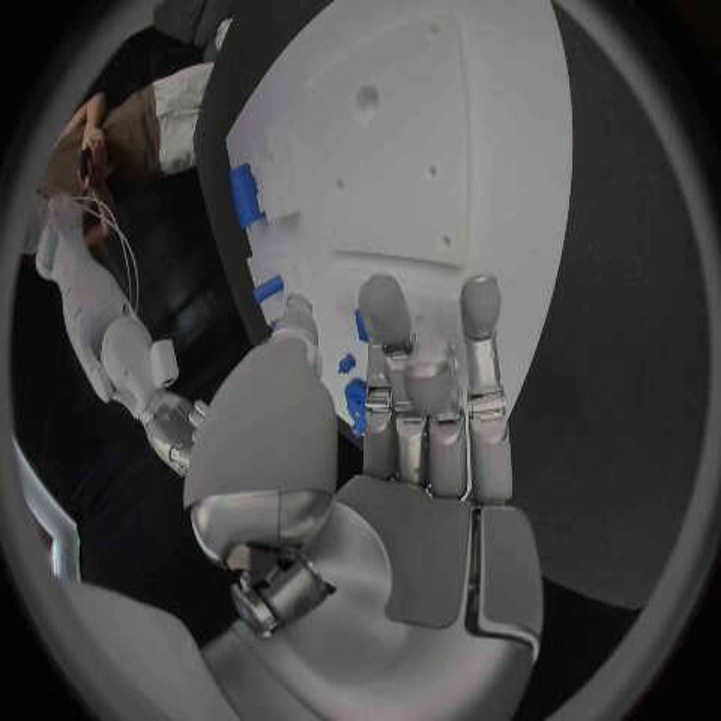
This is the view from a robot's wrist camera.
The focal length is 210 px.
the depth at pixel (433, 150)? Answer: 80 millimeters
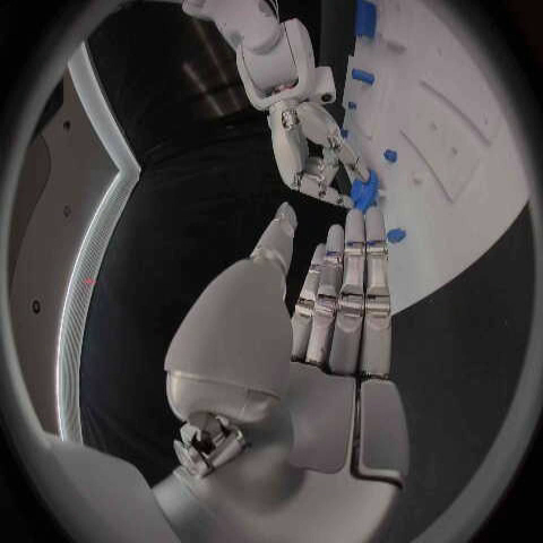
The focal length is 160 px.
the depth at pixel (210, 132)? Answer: 1236 millimeters
